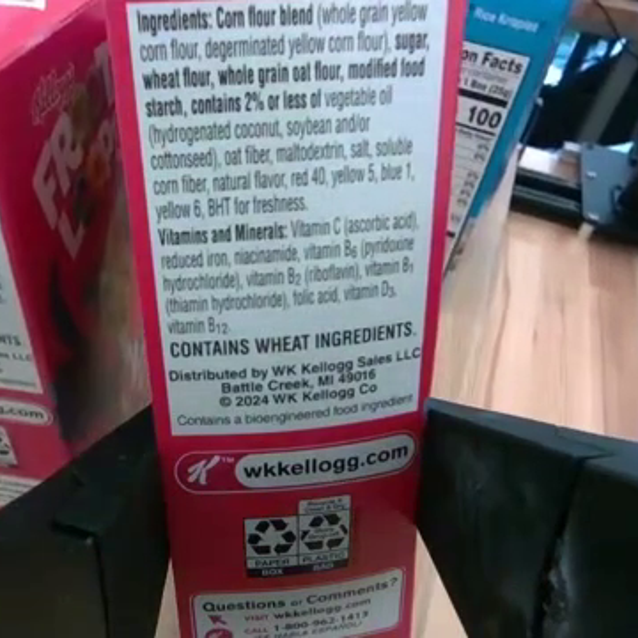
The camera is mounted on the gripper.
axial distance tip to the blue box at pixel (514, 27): 9.7 cm
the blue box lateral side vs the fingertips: Right
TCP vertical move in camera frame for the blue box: Up
